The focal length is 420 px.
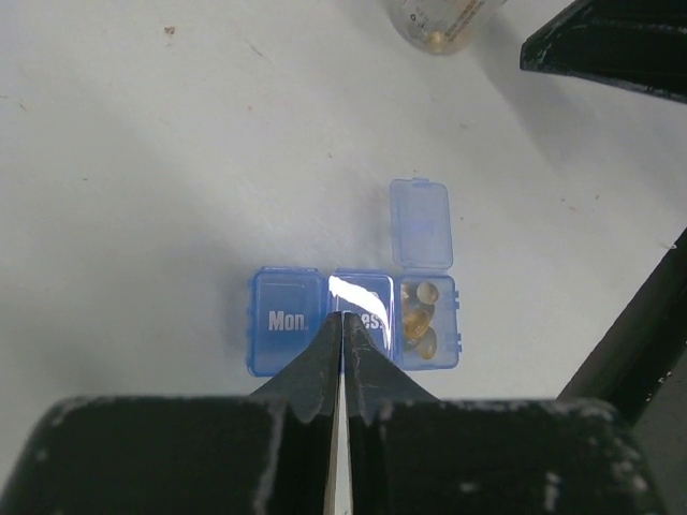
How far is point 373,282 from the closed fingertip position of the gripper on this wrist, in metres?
0.022

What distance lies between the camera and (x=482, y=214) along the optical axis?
0.697 feet

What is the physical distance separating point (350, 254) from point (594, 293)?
0.140 metres

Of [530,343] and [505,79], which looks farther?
[505,79]

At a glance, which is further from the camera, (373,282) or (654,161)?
(654,161)

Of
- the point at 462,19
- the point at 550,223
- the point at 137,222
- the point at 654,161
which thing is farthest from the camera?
the point at 654,161

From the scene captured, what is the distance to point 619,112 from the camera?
0.833ft

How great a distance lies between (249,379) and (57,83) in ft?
0.452

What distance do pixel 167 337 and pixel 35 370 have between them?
0.044 meters

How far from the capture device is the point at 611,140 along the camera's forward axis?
0.248 m

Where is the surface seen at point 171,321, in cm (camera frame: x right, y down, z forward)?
(-6.8, 2.3, 16.1)

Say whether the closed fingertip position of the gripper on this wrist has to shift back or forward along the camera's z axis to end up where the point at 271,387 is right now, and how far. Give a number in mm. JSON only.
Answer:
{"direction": "back", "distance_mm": 67}

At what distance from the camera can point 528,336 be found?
8.27 inches

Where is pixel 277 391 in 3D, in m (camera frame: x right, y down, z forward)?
(-0.013, 0.025, 0.080)

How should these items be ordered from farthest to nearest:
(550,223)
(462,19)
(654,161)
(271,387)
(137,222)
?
1. (654,161)
2. (550,223)
3. (462,19)
4. (137,222)
5. (271,387)

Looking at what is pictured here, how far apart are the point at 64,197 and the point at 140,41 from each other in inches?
2.87

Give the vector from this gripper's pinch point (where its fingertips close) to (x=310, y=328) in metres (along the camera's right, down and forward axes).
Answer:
(-0.012, 0.007, 0.005)

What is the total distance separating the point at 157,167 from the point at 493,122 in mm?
168

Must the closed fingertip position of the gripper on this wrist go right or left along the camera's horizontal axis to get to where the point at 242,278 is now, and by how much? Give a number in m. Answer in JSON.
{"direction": "left", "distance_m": 0.041}

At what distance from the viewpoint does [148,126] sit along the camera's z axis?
0.556 feet

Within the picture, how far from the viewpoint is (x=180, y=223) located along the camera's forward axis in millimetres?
167

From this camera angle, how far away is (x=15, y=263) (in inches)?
5.84

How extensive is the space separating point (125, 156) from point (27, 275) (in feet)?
0.184

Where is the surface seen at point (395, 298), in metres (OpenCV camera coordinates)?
(0.019, 0.015, 0.168)

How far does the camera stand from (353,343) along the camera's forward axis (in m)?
0.110

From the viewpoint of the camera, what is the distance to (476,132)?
0.219m

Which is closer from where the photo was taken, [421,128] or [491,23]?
[421,128]
